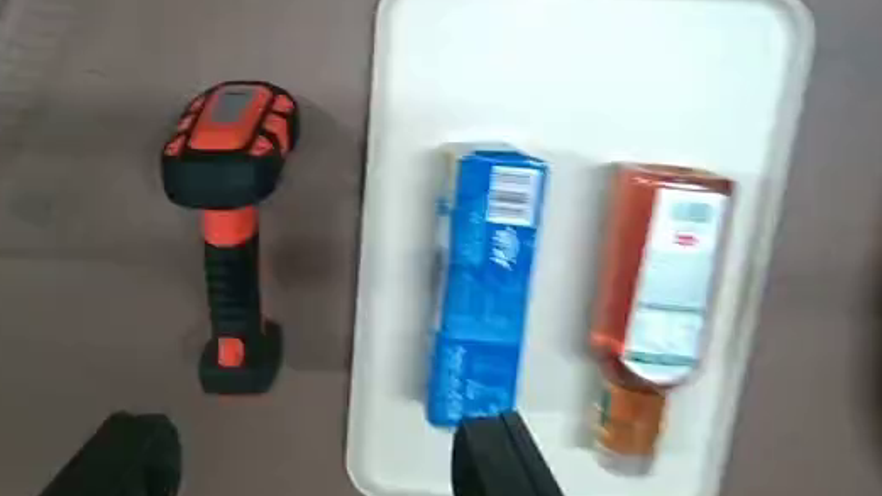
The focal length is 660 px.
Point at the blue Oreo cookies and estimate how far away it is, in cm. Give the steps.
Pixel: (481, 283)
Edges: (442, 284), (530, 297)
Apparent size = √((530 - 442)² + (297 - 284)²) = 89 px
True size ≈ 5.4 cm
Depth = focal length × true size / apparent size = 660 × 5.4 / 89 = 40.0 cm
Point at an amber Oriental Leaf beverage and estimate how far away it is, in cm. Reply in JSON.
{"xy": [654, 300], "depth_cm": 38.3}
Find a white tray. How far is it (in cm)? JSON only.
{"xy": [574, 49], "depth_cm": 41.6}
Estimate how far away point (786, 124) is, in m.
0.42
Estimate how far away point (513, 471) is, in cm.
11.5
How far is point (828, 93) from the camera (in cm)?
41.1
